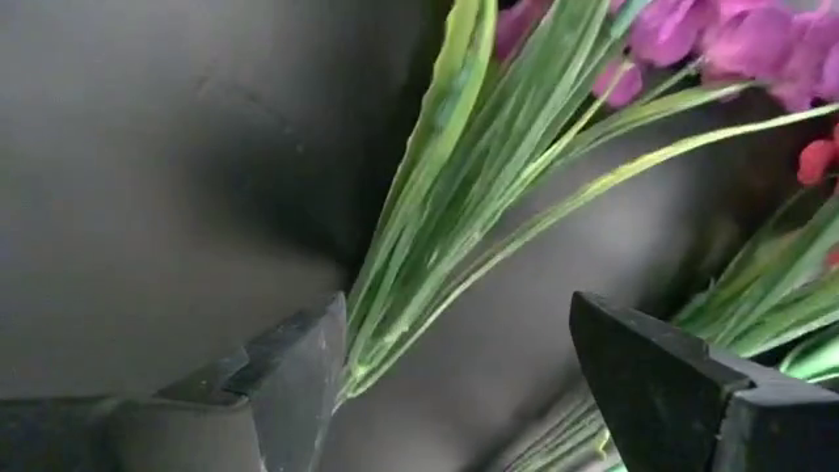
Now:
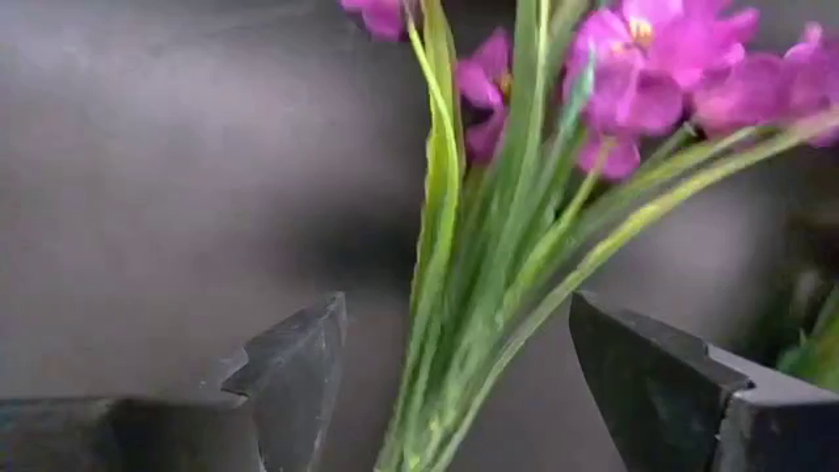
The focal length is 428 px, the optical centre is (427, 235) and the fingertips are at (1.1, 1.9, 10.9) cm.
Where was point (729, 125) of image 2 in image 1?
[725, 74]
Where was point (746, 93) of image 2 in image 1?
[754, 43]
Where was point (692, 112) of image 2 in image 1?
[700, 51]
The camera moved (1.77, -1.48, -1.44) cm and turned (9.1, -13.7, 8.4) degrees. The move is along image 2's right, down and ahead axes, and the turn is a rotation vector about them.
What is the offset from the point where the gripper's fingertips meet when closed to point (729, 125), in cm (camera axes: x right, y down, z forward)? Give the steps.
In image 1: (725, 74)
Lens distortion: small
Without the rotation = (725, 74) rotated by (-9.1, 13.7, -8.4) degrees = (855, 66)
Parallax in x = 855 - 729 = 126 px
Pixels from centre = 855 - 427 = 428 px
Depth = (focal length * move right - pixels from centre * move ahead) / parallax = (428 * 1.77 - 428 * (-1.44)) / 126 = (757.56 - (-616.32)) / 126 = 1373.88 / 126 = 10.9 cm
Right of the camera = (x - centre x) * depth / focal length = (729 - 427) * 10.9 / 428 = 7.7 cm
Down from the camera = (y - centre y) * depth / focal length = (125 - 235) * 10.9 / 428 = -2.8 cm
From the fingertips = (right, down, depth) - fingertips = (7.7, -2.8, 10.9) - (1.1, 1.9, 10.9) = (6.6, -4.7, 0.0) cm
Between the fingers? no
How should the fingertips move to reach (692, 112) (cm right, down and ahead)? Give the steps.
In image 1: (700, 51)
Lens distortion: small
Without the rotation = (700, 51) rotated by (-9.1, 13.7, -8.4) degrees = (814, 50)
Parallax in x = 814 - 692 = 122 px
Pixels from centre = 814 - 427 = 387 px
Depth = (focal length * move right - pixels from centre * move ahead) / parallax = (428 * 1.77 - 387 * (-1.44)) / 122 = (757.56 - (-557.28)) / 122 = 1314.84 / 122 = 10.8 cm
Right of the camera = (x - centre x) * depth / focal length = (692 - 427) * 10.8 / 428 = 6.7 cm
Down from the camera = (y - centre y) * depth / focal length = (112 - 235) * 10.8 / 428 = -3.1 cm
From the fingertips = (right, down, depth) - fingertips = (6.7, -3.1, 10.8) - (1.1, 1.9, 10.9) = (5.6, -5.0, -0.1) cm
Between the fingers? no
